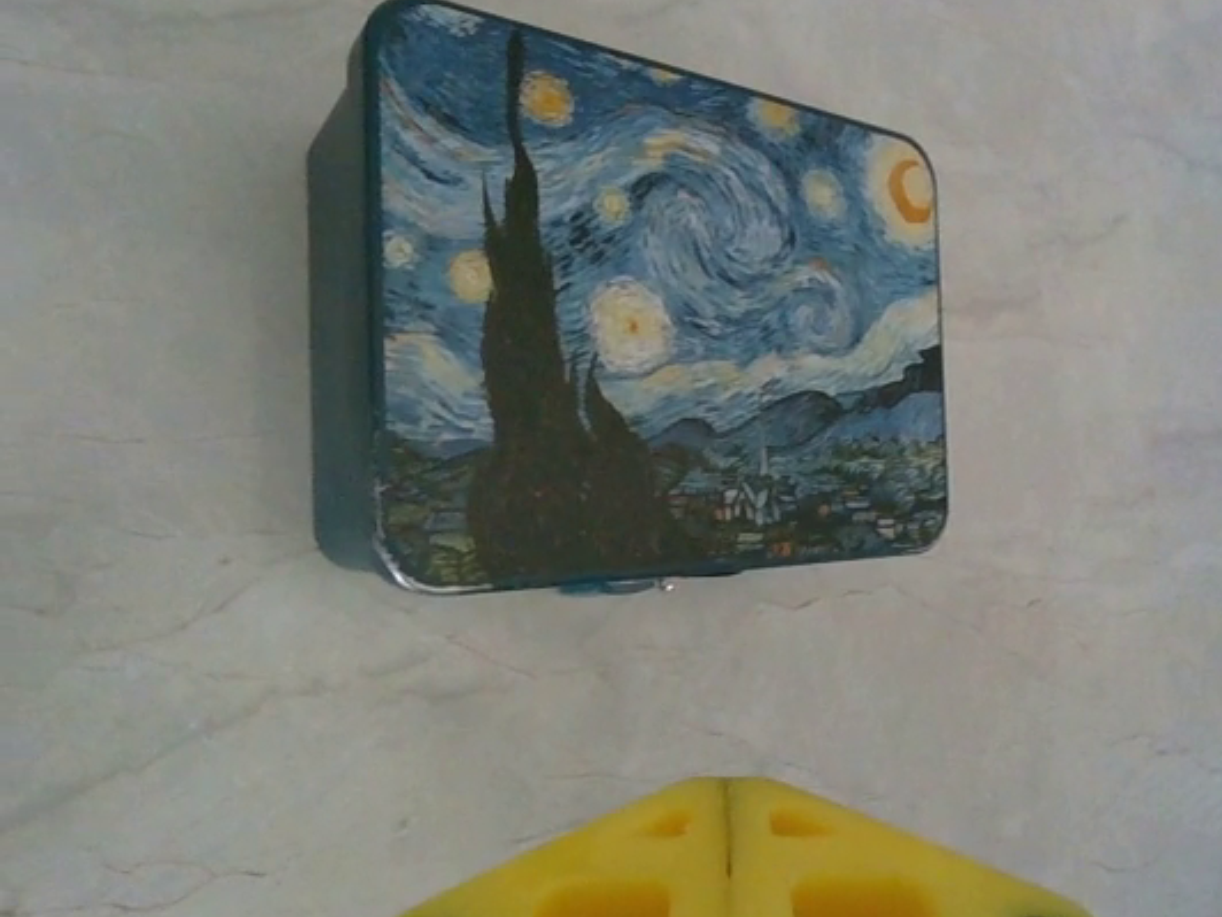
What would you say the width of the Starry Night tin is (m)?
My estimate is 0.127 metres.
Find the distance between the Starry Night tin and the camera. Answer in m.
The Starry Night tin sits about 0.217 metres away.
